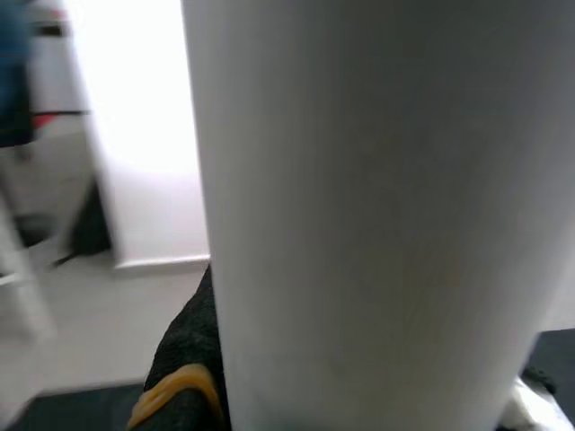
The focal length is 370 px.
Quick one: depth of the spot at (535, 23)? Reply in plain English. Depth: 1.7 inches.
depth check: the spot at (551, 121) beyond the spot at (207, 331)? No
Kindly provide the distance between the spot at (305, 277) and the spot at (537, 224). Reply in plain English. They're about 1.4 inches apart.
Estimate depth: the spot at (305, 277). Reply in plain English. That's 2.3 inches.
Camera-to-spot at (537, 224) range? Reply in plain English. Approximately 2.1 inches.
